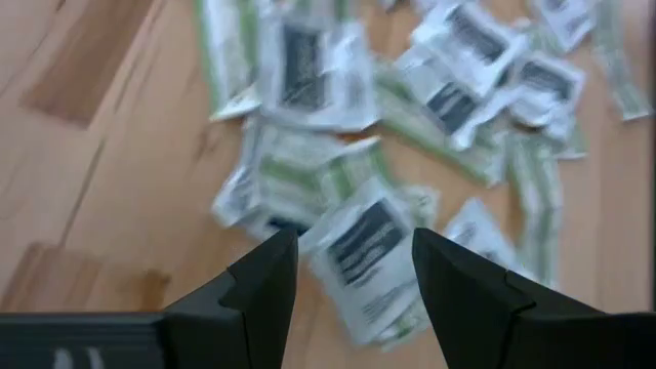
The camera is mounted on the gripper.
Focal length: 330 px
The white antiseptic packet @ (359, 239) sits 5 inches from the camera.
